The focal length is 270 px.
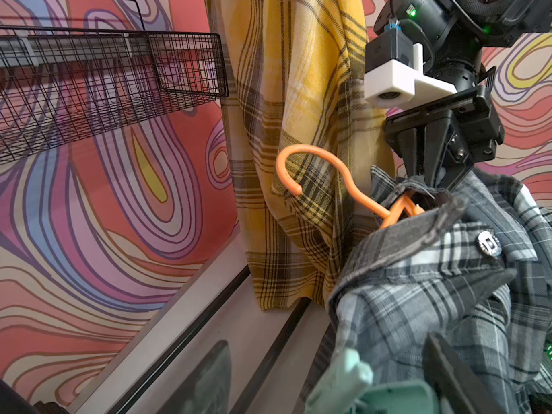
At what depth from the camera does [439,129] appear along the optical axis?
0.737 ft

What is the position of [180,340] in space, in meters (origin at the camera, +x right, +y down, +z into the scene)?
(-0.156, 0.212, 0.490)

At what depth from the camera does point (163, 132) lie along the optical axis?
1.972 ft

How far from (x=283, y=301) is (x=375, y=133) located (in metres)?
0.381

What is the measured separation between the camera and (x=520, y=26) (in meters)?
0.235

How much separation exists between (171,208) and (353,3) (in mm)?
529

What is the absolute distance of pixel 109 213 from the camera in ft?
1.715

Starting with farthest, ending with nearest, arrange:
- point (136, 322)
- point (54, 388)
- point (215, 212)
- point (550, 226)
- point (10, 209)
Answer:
point (215, 212) → point (136, 322) → point (54, 388) → point (10, 209) → point (550, 226)

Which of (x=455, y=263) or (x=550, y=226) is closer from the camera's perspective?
(x=455, y=263)

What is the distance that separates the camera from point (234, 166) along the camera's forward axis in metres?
0.571

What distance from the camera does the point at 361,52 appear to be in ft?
0.784

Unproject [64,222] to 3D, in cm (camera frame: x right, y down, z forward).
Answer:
(-31.8, 2.2, 46.8)

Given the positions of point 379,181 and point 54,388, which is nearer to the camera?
point 379,181

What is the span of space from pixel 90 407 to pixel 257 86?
515mm

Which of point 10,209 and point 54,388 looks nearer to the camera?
point 10,209

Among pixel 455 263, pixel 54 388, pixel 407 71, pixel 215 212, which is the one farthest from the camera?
pixel 215 212

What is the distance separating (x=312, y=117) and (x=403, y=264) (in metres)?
0.174

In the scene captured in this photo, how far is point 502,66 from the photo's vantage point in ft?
1.836

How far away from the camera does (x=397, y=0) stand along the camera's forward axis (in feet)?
0.854

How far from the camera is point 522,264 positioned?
189 millimetres

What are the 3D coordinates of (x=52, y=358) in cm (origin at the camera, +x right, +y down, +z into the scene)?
(-33.3, 21.5, 46.9)

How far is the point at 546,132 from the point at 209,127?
0.842 m
